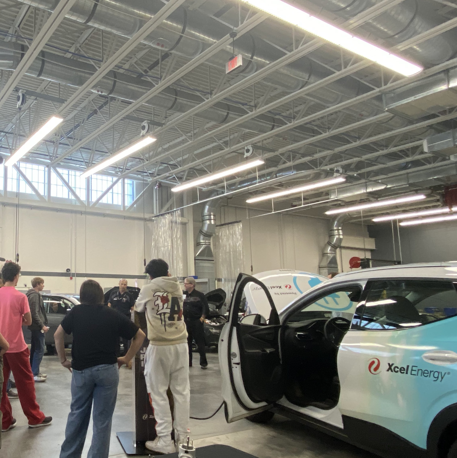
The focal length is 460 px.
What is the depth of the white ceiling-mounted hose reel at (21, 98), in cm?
910.9
